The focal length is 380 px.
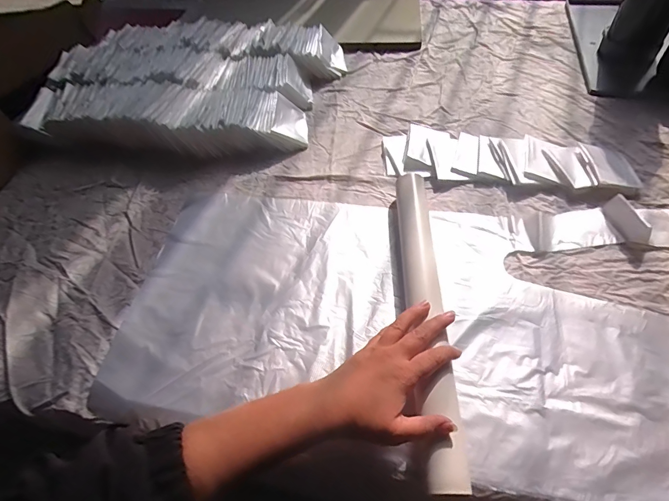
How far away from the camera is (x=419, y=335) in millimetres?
364

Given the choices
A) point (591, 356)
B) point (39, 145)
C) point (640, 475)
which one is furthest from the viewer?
point (39, 145)

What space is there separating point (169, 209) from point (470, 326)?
1.420 ft

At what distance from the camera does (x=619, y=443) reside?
342mm

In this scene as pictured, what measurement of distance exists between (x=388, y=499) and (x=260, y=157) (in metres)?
0.47

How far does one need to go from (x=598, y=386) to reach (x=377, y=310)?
23.0cm

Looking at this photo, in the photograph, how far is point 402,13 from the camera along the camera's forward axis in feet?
2.68

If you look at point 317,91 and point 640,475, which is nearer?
point 640,475

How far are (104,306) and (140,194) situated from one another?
17.6cm

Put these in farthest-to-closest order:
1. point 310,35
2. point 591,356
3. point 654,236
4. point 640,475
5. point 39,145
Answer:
point 310,35, point 39,145, point 654,236, point 591,356, point 640,475

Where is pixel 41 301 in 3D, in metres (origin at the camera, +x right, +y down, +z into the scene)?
(-0.351, 0.061, 0.467)

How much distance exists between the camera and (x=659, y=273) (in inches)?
17.14

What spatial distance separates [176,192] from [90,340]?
23.0 cm

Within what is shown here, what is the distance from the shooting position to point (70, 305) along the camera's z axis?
0.46 meters

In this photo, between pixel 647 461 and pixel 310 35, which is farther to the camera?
pixel 310 35

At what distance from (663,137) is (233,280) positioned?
648 millimetres

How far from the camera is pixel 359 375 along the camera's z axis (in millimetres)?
338

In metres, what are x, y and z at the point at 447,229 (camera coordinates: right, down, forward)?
(0.144, -0.026, 0.488)

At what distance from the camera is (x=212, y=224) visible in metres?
0.53

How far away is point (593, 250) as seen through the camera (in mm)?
463

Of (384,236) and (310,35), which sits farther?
(310,35)

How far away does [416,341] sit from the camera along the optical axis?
360 mm

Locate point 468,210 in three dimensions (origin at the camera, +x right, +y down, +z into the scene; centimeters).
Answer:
(17.9, -5.3, 51.1)
